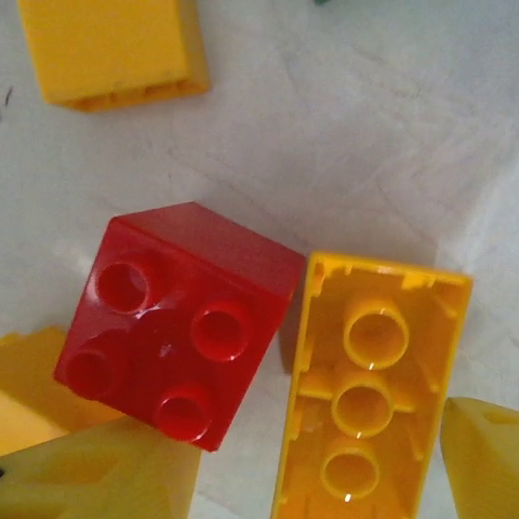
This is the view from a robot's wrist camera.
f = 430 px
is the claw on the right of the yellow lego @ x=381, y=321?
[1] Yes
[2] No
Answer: [2] No
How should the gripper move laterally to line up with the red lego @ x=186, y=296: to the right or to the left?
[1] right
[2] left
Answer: [2] left
